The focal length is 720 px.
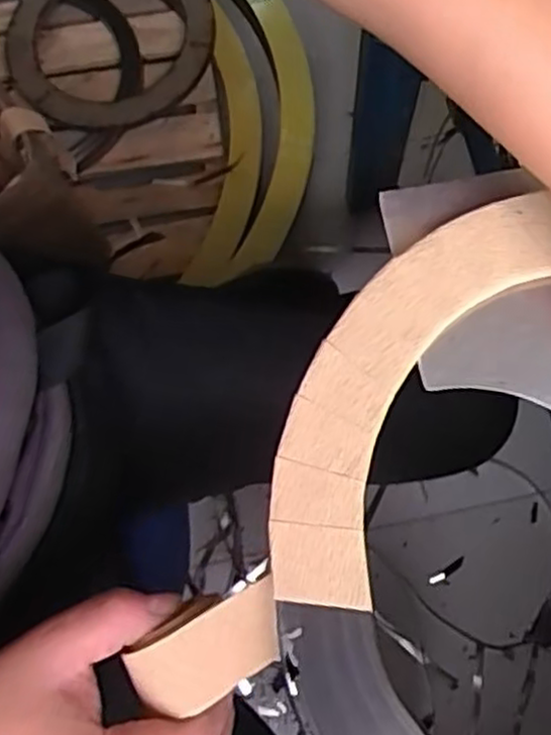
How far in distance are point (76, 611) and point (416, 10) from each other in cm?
28.0

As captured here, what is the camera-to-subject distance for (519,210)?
13.14 inches

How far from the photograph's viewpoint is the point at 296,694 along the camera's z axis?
303 millimetres

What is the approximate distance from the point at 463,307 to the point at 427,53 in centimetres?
11.4

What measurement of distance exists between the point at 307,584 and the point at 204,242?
83.6 cm

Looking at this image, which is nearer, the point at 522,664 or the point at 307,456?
the point at 307,456

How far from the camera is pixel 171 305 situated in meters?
0.505

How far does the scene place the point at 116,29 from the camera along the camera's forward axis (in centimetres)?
113.5

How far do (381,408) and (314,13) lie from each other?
0.976m

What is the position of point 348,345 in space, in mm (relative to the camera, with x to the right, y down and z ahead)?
(33, -11, 326)

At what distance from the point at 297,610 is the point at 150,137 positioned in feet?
3.032

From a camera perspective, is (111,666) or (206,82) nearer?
(111,666)

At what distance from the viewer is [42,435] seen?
424 millimetres

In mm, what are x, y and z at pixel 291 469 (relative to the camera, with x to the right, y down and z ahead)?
(7, 43, 318)

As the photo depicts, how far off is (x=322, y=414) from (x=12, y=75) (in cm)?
101.7

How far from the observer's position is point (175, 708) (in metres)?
0.311

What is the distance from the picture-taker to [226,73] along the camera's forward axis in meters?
1.085

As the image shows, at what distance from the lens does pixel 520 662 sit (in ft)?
3.263

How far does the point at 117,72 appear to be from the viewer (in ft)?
3.689

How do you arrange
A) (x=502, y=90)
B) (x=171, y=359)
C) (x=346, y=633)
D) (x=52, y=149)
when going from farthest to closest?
1. (x=52, y=149)
2. (x=171, y=359)
3. (x=346, y=633)
4. (x=502, y=90)

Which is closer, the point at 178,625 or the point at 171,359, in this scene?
the point at 178,625

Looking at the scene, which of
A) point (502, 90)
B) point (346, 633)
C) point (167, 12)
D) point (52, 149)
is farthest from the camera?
point (167, 12)

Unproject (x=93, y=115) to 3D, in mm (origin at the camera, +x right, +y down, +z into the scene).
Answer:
(-280, -388, 1083)
